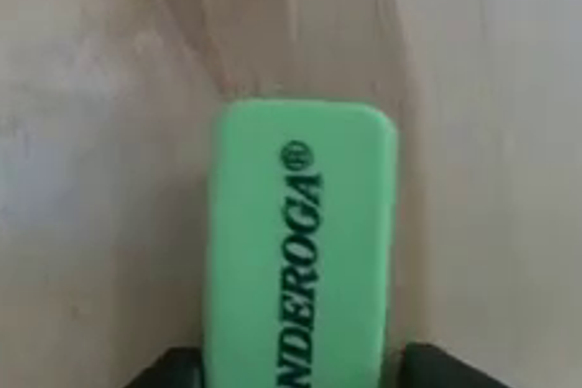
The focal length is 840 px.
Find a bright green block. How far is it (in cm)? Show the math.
Location: (297, 282)
Endpoints: (205, 321), (386, 329)
Apparent size = sqrt((386 - 205)**2 + (329 - 321)**2) = 181 px
Real size ~ 2.2 cm
Depth = focal length * real size / apparent size = 840 * 2.2 / 181 = 10.2 cm
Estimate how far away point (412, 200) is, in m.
0.109
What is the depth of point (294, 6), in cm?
10.6
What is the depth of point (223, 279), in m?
0.100
